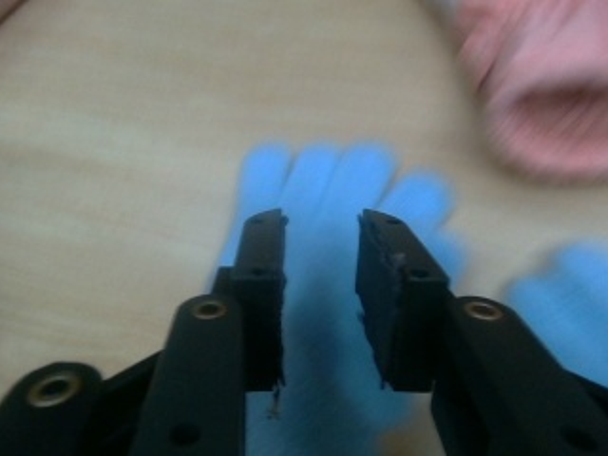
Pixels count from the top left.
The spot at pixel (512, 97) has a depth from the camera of 126 millimeters.
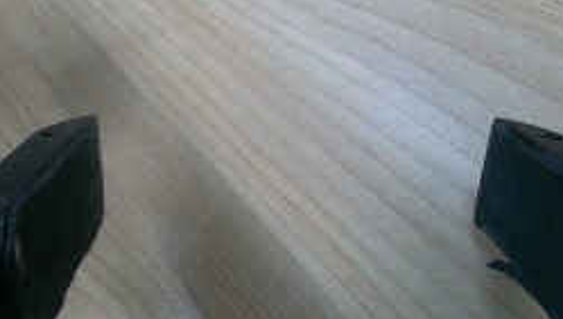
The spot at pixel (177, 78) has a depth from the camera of 143 millimeters.
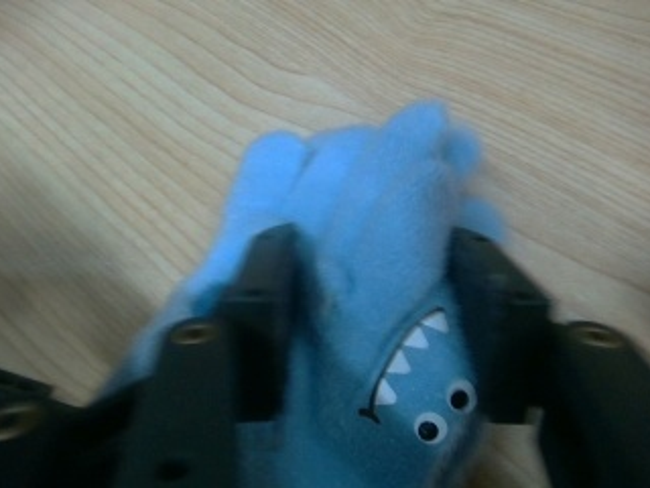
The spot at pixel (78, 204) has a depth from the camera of 142 millimeters.
